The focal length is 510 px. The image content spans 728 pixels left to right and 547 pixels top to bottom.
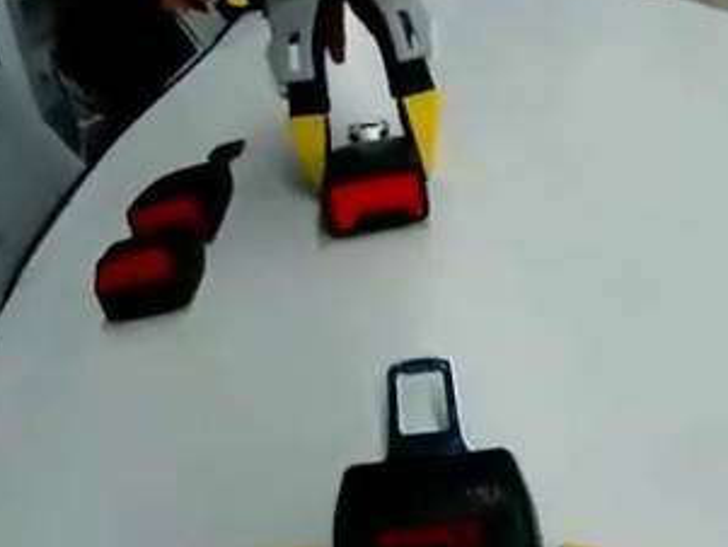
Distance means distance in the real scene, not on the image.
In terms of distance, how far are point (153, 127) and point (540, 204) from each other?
43.7 centimetres

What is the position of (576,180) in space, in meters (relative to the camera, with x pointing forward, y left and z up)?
(0.274, -0.121, 0.056)

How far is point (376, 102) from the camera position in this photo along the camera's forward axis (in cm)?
43.0

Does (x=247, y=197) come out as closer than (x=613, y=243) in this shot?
No

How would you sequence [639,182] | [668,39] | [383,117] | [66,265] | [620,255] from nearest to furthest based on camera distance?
[620,255] → [639,182] → [66,265] → [383,117] → [668,39]

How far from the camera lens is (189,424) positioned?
178 millimetres

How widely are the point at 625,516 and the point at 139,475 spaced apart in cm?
16.4

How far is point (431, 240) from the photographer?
245mm

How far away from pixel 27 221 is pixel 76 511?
0.30 m

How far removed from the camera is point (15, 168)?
0.37 metres

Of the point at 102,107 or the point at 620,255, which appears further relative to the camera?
the point at 102,107

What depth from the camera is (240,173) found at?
35.4 cm

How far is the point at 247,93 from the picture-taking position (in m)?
0.54

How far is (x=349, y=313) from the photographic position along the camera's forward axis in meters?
0.21

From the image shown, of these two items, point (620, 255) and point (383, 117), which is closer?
point (620, 255)

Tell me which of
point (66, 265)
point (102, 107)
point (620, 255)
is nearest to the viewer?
point (620, 255)

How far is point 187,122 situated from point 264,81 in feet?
0.42

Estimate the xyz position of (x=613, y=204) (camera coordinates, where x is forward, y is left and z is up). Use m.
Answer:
(0.249, -0.132, 0.040)

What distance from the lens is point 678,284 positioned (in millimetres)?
193

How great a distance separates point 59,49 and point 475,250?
1271 mm

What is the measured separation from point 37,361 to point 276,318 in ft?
0.46

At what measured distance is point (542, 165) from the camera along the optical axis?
0.958 feet

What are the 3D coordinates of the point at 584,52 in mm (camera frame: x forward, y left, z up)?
(509, -242, 262)
